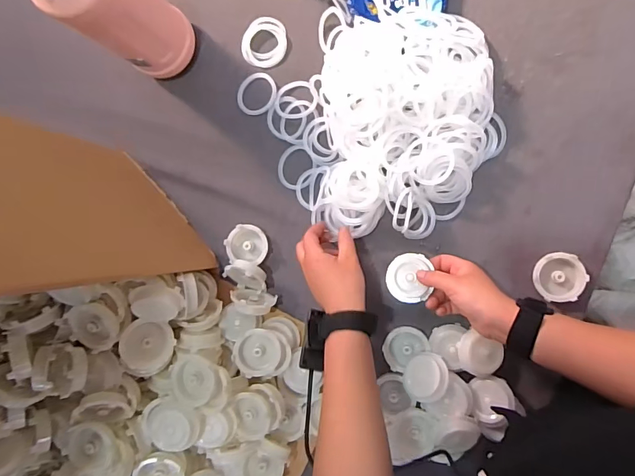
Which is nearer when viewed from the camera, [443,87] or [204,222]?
[443,87]

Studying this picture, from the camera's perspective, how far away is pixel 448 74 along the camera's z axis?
47.6 centimetres

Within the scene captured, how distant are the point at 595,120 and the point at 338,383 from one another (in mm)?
435

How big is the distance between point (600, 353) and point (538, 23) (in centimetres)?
40.5

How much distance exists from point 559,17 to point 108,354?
26.83 inches

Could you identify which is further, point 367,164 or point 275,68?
point 275,68

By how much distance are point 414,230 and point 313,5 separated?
13.26 inches

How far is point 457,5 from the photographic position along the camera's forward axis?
20.71 inches

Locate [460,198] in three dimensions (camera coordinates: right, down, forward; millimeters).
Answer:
(183, -51, 514)

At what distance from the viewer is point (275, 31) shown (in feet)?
1.908

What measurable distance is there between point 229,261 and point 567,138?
467 millimetres

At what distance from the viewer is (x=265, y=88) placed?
0.585 metres

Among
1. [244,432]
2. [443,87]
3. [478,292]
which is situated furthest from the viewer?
[244,432]

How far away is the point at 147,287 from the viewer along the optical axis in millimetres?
483

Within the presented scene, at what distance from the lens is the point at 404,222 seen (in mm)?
507

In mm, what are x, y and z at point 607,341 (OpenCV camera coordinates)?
(256, 92, 343)

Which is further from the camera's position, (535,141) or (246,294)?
(246,294)

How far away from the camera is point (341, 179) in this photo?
51.9cm

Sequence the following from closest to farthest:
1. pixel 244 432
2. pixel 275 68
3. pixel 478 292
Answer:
pixel 478 292, pixel 244 432, pixel 275 68

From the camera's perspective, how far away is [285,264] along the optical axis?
580mm

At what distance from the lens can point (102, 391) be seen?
49.8 centimetres

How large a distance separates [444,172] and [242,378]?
355 mm

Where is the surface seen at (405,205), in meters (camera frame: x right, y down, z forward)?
(0.110, -0.040, 0.505)
